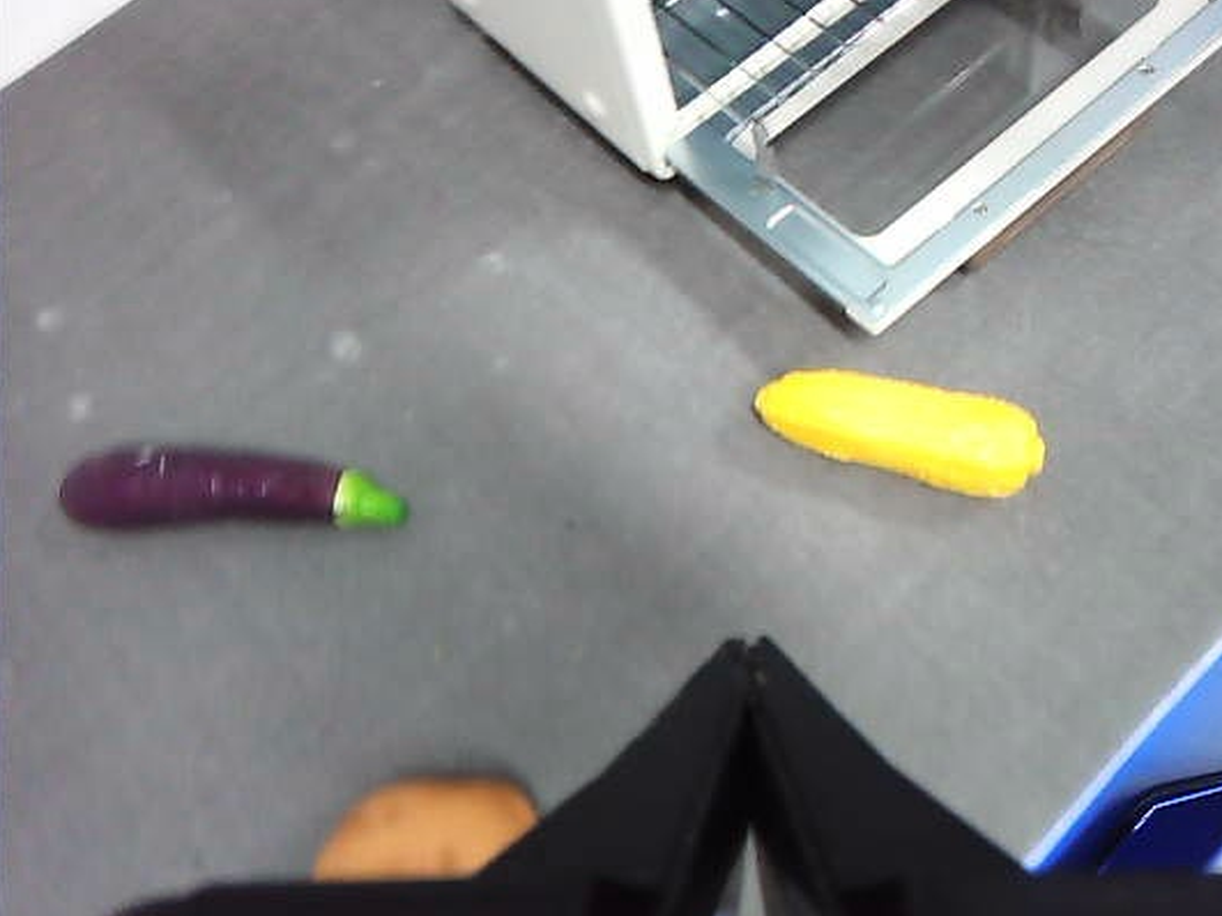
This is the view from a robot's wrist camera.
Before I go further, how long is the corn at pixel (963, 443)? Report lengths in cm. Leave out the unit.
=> 13.5
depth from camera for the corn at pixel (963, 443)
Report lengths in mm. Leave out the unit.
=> 460
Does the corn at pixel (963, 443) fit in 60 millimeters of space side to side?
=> Yes.
